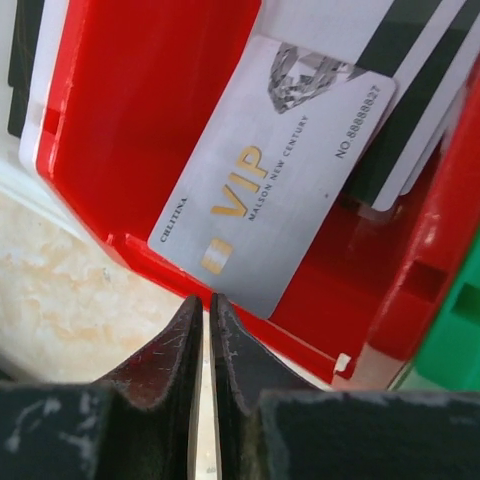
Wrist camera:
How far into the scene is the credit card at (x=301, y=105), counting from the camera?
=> 14.3 cm
